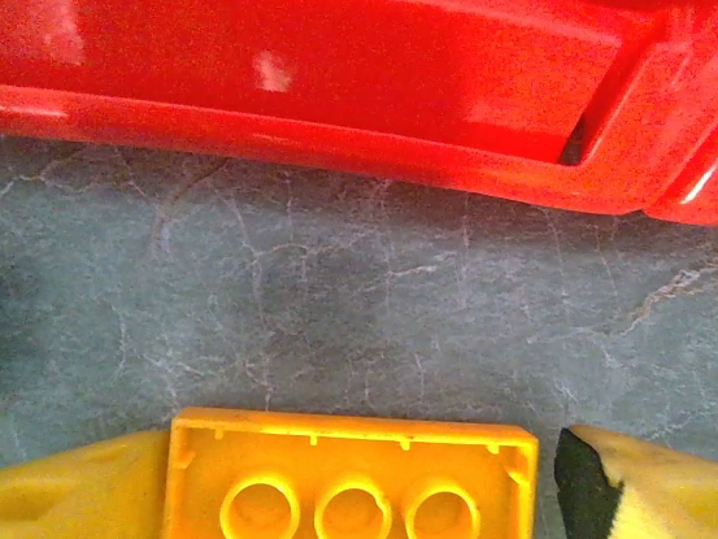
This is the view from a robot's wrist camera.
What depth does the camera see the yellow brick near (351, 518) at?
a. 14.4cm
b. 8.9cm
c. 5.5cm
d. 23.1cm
b
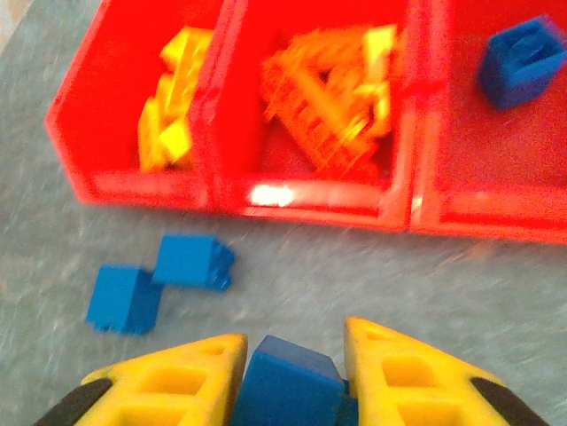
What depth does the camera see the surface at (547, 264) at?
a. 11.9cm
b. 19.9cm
b
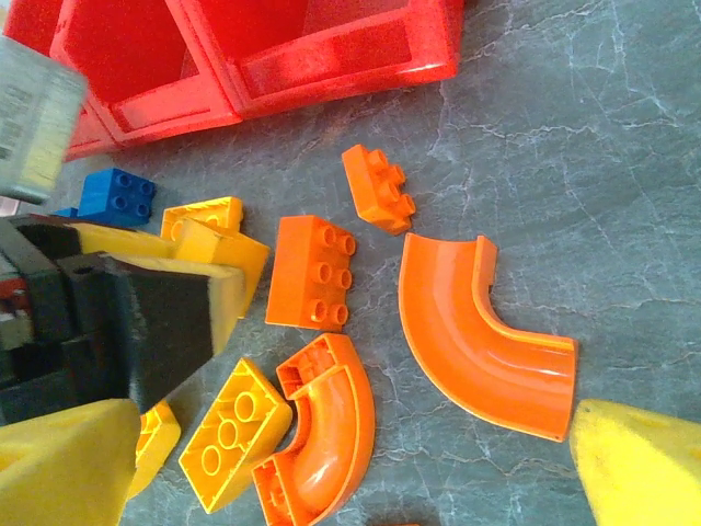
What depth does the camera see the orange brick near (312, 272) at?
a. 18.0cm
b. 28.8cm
a
